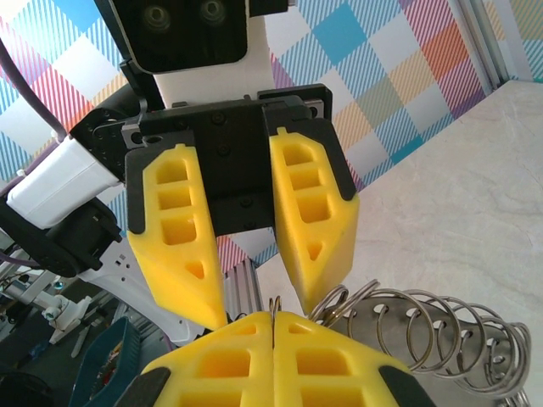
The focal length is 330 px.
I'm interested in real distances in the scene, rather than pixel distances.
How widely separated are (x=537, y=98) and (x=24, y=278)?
121.1 cm

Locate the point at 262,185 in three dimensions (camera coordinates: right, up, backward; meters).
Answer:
(-0.002, 0.010, -0.164)

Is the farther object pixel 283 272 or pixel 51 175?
pixel 283 272

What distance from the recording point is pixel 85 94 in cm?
66.0

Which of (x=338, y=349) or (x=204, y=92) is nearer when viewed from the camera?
(x=338, y=349)

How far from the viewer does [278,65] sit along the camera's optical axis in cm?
68.8

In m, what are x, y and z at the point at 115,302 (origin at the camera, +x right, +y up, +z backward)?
(-0.586, -0.377, -1.279)

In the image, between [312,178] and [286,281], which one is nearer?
[312,178]

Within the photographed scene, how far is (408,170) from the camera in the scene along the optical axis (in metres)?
0.711

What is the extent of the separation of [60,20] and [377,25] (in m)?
0.611

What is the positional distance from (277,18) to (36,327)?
409.9cm

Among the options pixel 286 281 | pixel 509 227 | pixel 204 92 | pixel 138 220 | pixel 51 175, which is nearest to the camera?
pixel 138 220

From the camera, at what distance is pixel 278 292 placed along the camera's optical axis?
27.48 inches

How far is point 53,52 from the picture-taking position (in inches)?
24.48

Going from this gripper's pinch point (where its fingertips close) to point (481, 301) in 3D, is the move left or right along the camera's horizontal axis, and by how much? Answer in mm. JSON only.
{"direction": "right", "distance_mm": 277}

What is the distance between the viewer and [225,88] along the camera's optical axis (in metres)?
0.149

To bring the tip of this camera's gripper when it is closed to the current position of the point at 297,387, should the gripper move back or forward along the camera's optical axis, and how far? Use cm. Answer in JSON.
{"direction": "back", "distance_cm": 3.5}

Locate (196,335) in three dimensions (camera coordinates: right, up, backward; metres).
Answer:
(-0.108, -0.199, -0.506)

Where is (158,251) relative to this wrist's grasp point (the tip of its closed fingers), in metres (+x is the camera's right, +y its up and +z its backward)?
(-0.035, 0.021, -0.008)

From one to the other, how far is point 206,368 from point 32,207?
1.249 feet

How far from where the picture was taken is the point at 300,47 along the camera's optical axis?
68.0 centimetres

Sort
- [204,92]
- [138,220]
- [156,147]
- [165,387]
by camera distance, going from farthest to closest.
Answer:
[204,92], [156,147], [138,220], [165,387]

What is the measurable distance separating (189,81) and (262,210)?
0.069 metres

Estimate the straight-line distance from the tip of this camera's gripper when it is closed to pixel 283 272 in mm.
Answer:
655

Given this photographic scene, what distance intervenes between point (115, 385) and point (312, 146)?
0.827 m

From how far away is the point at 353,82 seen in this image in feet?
2.383

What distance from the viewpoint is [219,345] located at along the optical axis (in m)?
0.073
